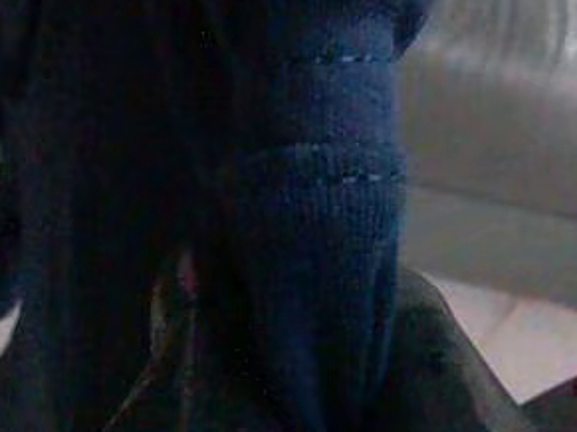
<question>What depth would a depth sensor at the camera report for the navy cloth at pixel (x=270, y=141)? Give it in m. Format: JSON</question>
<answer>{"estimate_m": 0.066}</answer>
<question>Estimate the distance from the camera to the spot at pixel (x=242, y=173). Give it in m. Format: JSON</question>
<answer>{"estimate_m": 0.066}</answer>
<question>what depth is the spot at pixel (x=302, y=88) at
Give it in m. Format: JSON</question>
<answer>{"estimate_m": 0.066}</answer>
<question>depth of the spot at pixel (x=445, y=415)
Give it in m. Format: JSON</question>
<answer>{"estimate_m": 0.061}</answer>
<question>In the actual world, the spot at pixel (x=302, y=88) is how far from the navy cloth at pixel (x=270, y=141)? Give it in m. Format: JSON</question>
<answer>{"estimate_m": 0.005}</answer>
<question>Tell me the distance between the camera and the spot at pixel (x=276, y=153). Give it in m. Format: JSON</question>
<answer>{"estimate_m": 0.065}</answer>
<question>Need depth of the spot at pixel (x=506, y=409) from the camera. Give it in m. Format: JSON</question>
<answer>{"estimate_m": 0.063}</answer>
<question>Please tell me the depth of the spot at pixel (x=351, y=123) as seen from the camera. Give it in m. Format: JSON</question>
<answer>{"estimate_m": 0.066}</answer>
